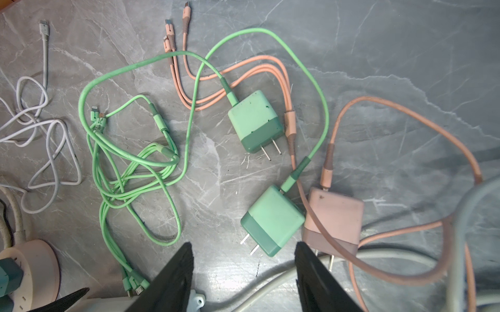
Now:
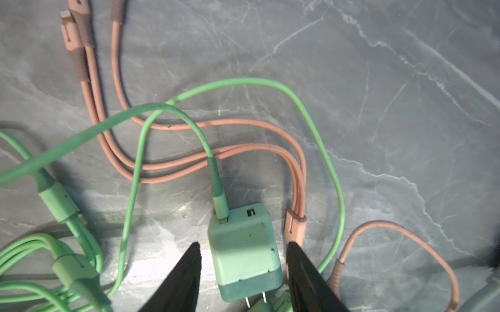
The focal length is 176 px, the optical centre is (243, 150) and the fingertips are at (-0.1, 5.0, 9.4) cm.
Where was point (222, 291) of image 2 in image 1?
[243, 144]
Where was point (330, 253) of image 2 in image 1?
[321, 138]
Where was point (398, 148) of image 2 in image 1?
[379, 53]
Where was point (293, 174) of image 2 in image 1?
[280, 81]
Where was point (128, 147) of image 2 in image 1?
[190, 94]
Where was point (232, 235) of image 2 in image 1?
[240, 107]
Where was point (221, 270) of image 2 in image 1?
[238, 128]
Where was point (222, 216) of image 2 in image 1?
[233, 103]
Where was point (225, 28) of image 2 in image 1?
[236, 17]
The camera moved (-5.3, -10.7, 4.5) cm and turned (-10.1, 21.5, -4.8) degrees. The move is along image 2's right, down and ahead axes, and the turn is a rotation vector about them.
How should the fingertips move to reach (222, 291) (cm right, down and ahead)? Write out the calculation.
Match in image 1: (243, 144)
Lens distortion: small
Without the rotation = (243, 144) rotated by (10.1, -21.5, 4.8) degrees = (175, 107)
Disparity in y = 107 - 291 = -184 px
Pixels from centre = 107 - 150 = -43 px
Depth = (focal length * move down - pixels from centre * move ahead) / disparity = (176 * (-10.7) - (-43) * 4.5) / (-184) = (-1883.2 - (-193.5)) / (-184) = -1689.7 / (-184) = 9.2 cm
Right of the camera ~ -1.1 cm
Down from the camera ~ 6.9 cm
From the fingertips = (right, down, depth) - fingertips = (-1.1, 6.9, 9.2) - (-0.1, 5.0, 9.4) = (-1.0, 1.9, -0.2) cm
Is that point where the fingertips would close? maybe
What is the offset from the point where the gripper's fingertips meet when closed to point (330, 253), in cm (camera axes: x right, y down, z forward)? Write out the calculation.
Match in image 1: (321, 138)
Lens distortion: small
Without the rotation = (321, 138) rotated by (10.1, -21.5, 4.8) degrees = (253, 112)
Disparity in y = 112 - 253 = -141 px
Pixels from centre = 112 - 150 = -38 px
Depth = (focal length * move down - pixels from centre * move ahead) / disparity = (176 * (-10.7) - (-38) * 4.5) / (-141) = (-1883.2 - (-171)) / (-141) = -1712.2 / (-141) = 12.1 cm
Right of the camera ~ 6.0 cm
Down from the camera ~ 6.7 cm
From the fingertips = (right, down, depth) - fingertips = (6.0, 6.7, 12.1) - (-0.1, 5.0, 9.4) = (6.1, 1.7, 2.7) cm
Is that point where the fingertips would close? no
